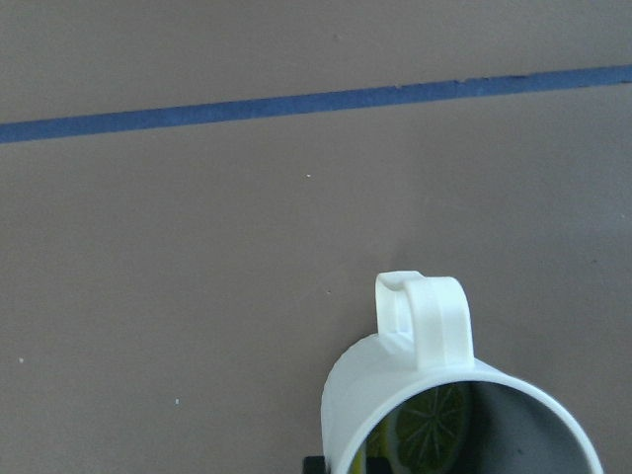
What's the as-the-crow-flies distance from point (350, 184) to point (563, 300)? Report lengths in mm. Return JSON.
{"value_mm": 124}
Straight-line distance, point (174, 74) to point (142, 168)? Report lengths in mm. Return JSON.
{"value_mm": 50}
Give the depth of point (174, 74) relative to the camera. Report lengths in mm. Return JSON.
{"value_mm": 233}
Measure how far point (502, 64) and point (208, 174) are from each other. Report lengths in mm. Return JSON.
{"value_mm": 161}
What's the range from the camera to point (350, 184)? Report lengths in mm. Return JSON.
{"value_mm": 233}
